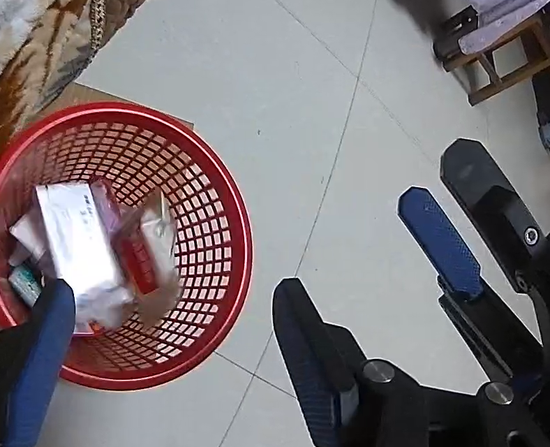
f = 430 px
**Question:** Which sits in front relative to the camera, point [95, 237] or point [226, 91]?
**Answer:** Point [95, 237]

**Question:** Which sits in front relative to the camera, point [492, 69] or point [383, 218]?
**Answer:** Point [383, 218]

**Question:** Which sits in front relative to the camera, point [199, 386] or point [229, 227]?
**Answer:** Point [229, 227]

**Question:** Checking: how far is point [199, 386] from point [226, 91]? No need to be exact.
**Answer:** Around 21 inches

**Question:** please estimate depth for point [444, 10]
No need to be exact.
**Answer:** Around 72 inches

